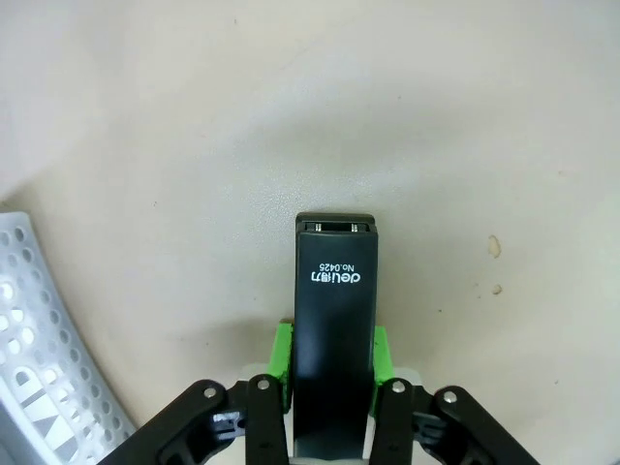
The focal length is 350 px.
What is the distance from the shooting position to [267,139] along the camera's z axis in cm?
13.9

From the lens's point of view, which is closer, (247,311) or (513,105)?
(513,105)

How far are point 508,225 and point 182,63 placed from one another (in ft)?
0.517

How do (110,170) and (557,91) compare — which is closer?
(557,91)

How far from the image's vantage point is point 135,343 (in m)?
0.172

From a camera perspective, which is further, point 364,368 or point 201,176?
point 201,176

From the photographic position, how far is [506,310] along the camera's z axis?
0.466ft

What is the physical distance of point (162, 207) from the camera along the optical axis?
152mm

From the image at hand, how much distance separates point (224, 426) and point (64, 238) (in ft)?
0.461

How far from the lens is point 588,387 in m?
0.145

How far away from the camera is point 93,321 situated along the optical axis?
0.571 ft

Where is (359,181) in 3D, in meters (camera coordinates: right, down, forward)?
(0.023, -0.025, 0.138)

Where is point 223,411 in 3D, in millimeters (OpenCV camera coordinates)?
(-23, 49, 95)

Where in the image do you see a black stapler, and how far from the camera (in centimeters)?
[334, 310], 11.2 centimeters

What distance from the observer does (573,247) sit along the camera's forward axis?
0.428 feet

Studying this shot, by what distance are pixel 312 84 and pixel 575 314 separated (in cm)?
16.6

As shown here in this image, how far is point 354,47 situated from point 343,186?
2.25 inches

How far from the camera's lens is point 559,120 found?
0.390 ft
